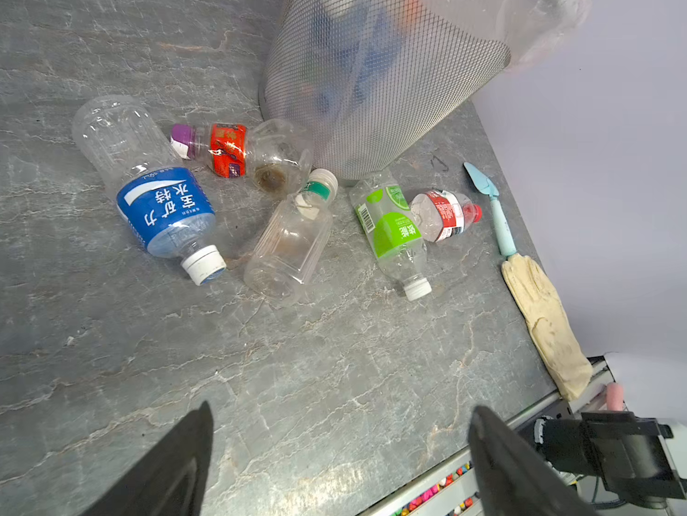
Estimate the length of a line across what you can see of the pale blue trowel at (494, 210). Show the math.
Physical size: about 17.3 cm
Edges: (477, 169), (513, 254)
Apparent size = sqrt((513 - 477)^2 + (254 - 169)^2) = 92 px
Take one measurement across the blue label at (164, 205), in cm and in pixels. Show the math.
Physical size: about 4.4 cm
Edges: (148, 173), (173, 223)
Apparent size = sqrt((173 - 148)^2 + (223 - 173)^2) = 56 px
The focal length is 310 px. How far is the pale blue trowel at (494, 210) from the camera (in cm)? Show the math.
Distance from the camera = focal length * physical size / apparent size = 310 * 17.3 / 92 = 58.3 cm
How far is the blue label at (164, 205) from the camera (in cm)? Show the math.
Distance from the camera = focal length * physical size / apparent size = 310 * 4.4 / 56 = 24.4 cm
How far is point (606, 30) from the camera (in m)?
0.63
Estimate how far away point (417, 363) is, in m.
0.40
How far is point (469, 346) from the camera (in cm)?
45.9
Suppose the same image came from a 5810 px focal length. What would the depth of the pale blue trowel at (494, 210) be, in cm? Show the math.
Distance from the camera = focal length * physical size / apparent size = 5810 * 17.3 / 92 = 1092.5 cm
